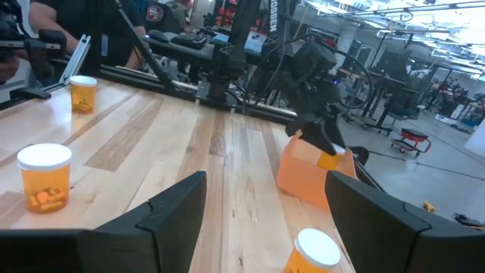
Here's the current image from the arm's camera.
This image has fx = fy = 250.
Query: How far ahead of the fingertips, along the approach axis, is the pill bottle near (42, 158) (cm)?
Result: 13.2 cm.
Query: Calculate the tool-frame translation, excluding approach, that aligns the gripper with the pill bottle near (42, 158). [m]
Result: 0.217 m to the left / 0.054 m down.
